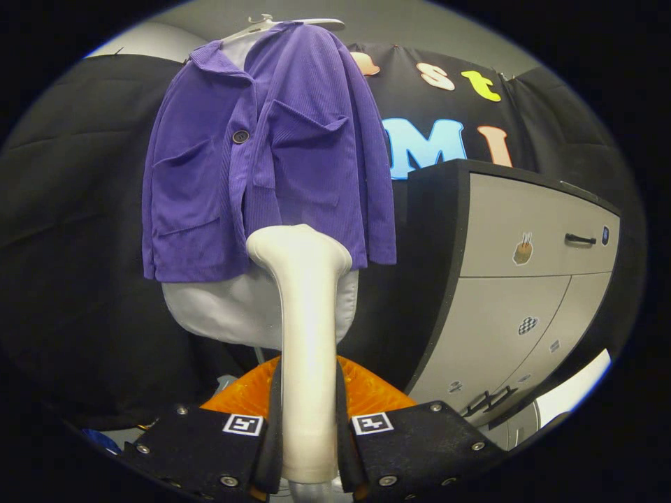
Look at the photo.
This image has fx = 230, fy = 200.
ok so the purple jacket at (264, 161) and the white garment steamer at (307, 334), which one is further away from the camera in this shot
A) the white garment steamer
B) the purple jacket
Answer:
B
how far is the spot at (349, 124) from the white garment steamer at (307, 334) in real life
A) 27 cm
B) 14 cm
C) 52 cm
Answer:
A
I'm trying to tell which is farther from the camera, the spot at (210, 387) or the spot at (355, 291).
A) the spot at (210, 387)
B) the spot at (355, 291)
Answer:
A
